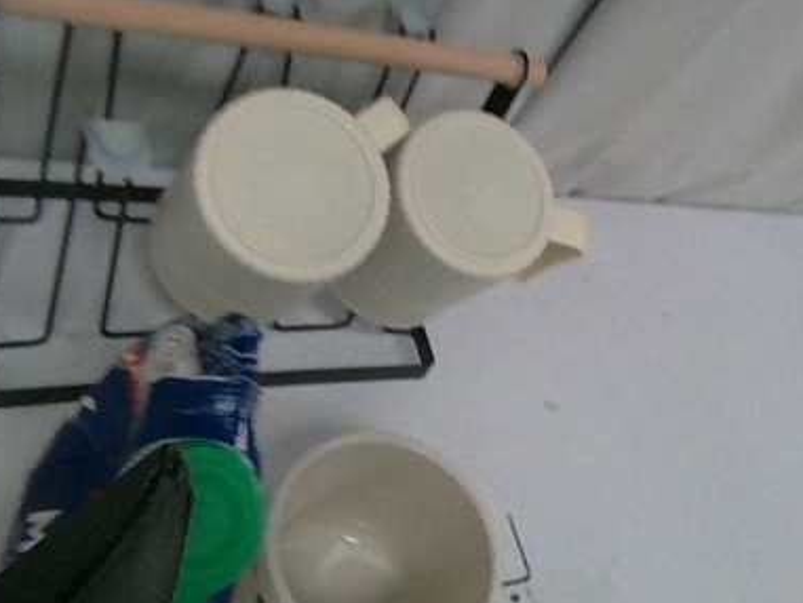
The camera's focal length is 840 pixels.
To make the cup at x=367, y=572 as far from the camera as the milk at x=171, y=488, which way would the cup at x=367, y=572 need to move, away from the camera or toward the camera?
Toward the camera.
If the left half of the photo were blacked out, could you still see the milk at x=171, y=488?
No.
